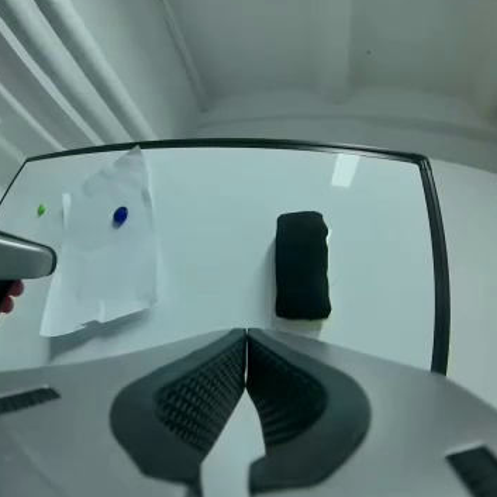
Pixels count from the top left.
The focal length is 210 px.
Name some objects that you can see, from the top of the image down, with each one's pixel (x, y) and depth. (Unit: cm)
- black eraser: [300, 245]; 21.0 cm
- white paper sheet: [107, 262]; 28.8 cm

